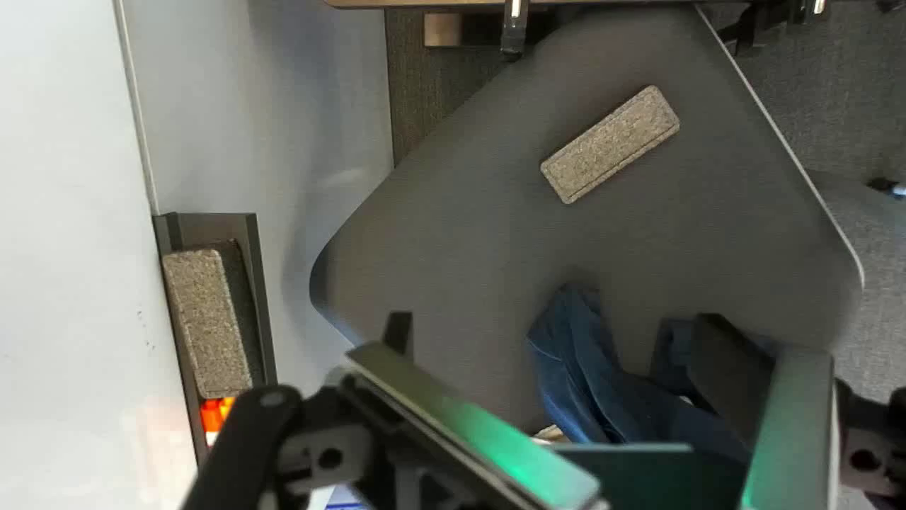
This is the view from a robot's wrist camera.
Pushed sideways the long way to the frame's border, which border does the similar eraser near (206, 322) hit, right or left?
right

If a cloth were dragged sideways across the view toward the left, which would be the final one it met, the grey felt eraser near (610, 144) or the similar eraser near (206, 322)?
the similar eraser

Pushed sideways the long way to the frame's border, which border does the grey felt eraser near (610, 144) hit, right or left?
left

